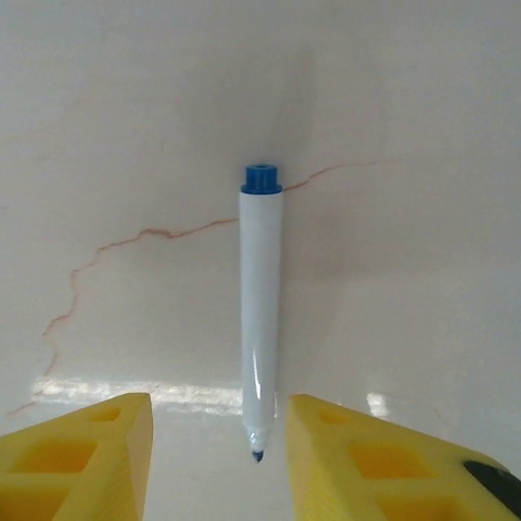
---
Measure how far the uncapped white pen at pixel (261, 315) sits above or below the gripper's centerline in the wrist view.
0.9 cm up

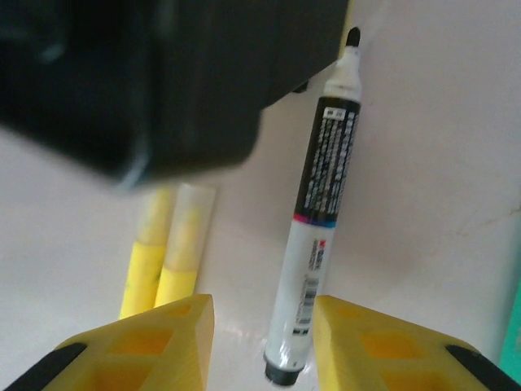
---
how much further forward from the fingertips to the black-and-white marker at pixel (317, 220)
2.4 cm

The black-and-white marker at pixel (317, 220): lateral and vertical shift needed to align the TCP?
1.8 cm right, 1.6 cm up

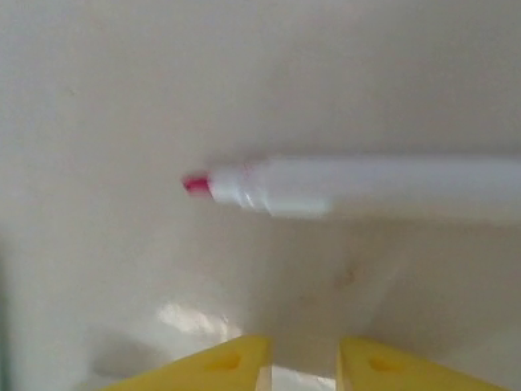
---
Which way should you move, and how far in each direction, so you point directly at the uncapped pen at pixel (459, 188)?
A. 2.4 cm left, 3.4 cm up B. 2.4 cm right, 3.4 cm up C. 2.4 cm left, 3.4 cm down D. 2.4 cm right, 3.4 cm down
B

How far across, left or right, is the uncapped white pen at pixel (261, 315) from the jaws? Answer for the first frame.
1.1 cm right

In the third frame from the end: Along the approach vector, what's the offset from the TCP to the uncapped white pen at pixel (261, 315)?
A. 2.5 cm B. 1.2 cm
A

